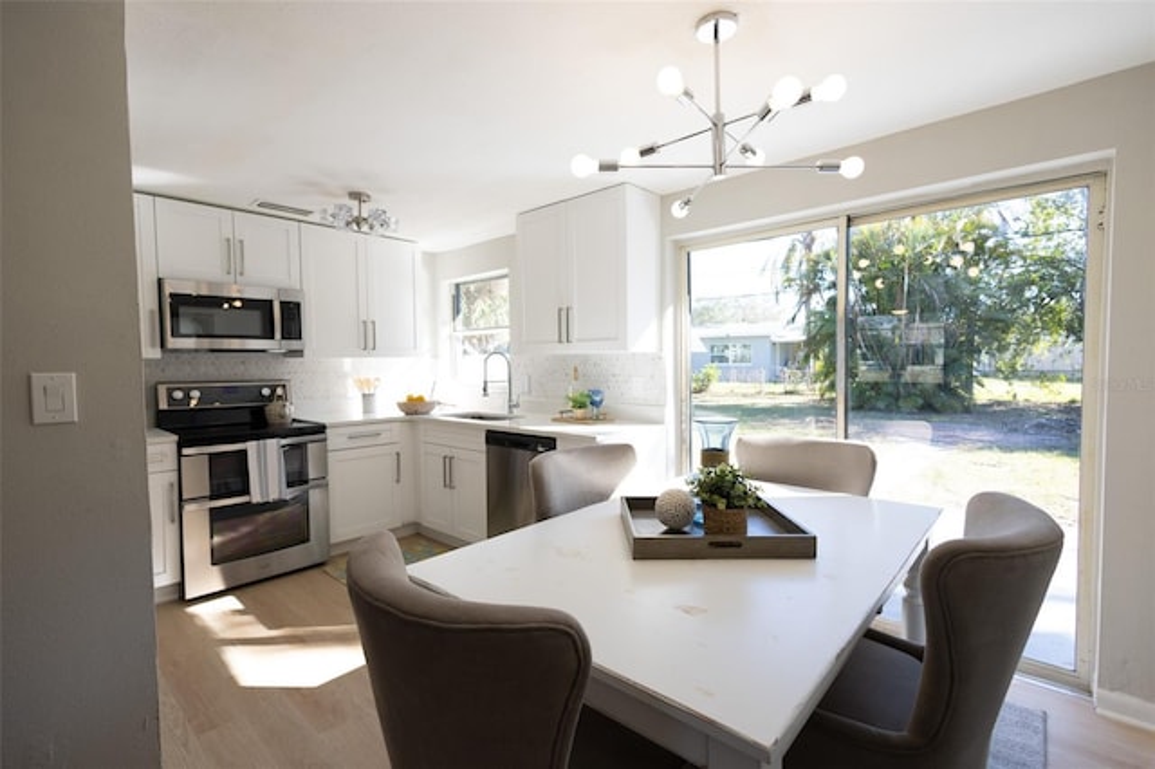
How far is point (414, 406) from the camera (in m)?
4.047
